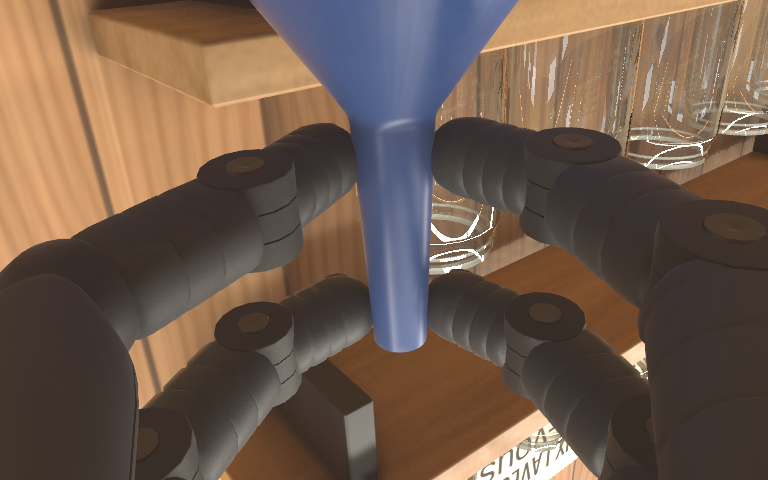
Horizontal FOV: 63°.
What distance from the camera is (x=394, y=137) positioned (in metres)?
0.115

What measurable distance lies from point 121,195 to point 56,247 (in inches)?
11.38

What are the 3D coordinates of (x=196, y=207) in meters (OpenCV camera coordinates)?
(-0.028, -0.005, 0.093)

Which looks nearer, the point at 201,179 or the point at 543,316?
the point at 201,179

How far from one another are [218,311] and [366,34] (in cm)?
34.7

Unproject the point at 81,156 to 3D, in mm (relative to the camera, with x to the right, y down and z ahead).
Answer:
(-161, -44, 331)

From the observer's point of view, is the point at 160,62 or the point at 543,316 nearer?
the point at 543,316

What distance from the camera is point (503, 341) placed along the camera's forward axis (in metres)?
0.127

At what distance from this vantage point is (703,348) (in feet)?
0.204

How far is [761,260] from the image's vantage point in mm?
72

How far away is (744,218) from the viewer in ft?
0.262

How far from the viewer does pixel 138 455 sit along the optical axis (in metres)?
0.098

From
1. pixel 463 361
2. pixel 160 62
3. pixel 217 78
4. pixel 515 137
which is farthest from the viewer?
pixel 463 361

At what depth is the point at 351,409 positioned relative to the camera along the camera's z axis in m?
0.334

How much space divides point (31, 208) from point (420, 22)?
0.300m

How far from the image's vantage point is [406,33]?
9.5cm

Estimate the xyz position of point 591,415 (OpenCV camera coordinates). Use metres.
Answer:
(0.035, 0.030, 0.105)

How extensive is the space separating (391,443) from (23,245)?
0.240 m

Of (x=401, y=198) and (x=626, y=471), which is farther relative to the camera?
(x=401, y=198)

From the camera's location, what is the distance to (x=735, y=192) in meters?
0.711

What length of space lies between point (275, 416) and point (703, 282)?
38.2 cm

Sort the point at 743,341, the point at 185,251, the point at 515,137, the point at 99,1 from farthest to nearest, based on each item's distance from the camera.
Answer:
the point at 99,1 > the point at 515,137 > the point at 185,251 > the point at 743,341

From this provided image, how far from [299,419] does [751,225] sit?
349 mm
